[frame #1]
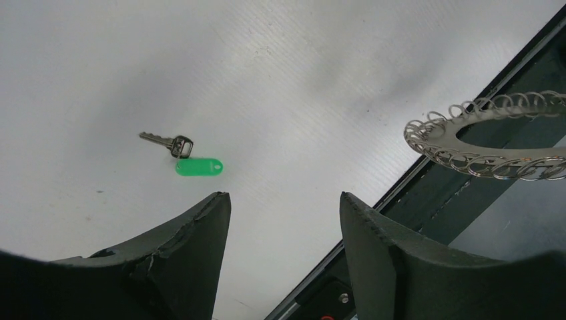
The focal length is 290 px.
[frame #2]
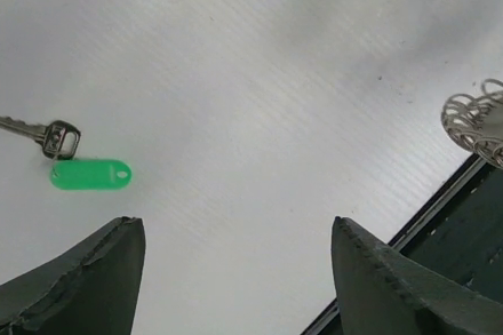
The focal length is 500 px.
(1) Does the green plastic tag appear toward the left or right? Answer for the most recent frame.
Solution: Left
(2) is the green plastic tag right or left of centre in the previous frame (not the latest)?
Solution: Left
